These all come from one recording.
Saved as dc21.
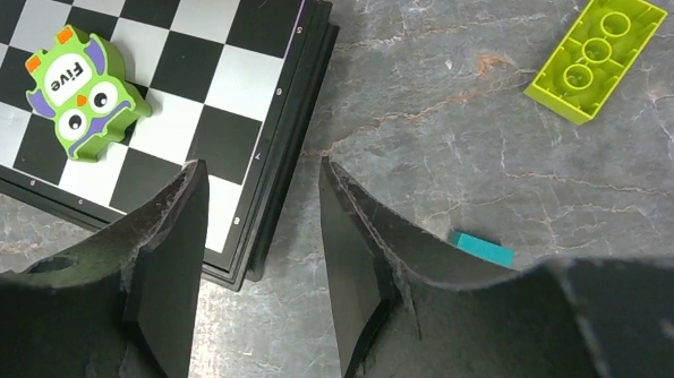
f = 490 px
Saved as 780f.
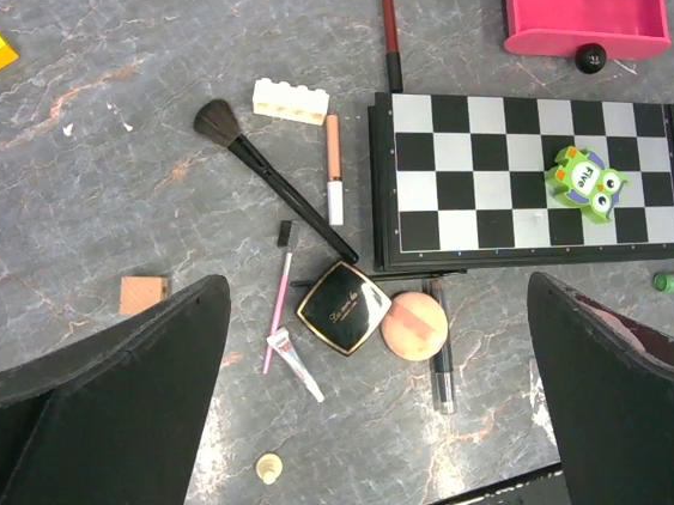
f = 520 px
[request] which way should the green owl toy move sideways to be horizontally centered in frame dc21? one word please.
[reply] Right
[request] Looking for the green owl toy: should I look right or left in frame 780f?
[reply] Right
